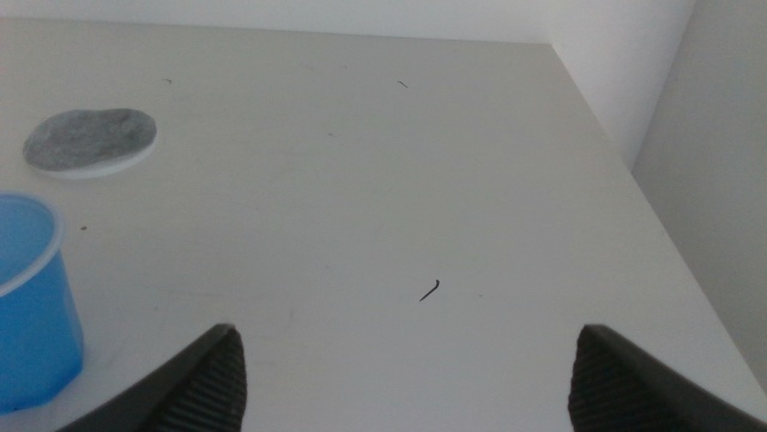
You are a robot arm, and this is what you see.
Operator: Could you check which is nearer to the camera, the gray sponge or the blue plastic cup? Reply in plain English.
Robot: The nearer one is the blue plastic cup.
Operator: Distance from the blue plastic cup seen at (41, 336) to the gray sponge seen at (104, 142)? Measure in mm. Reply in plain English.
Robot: Somewhere around 215 millimeters.
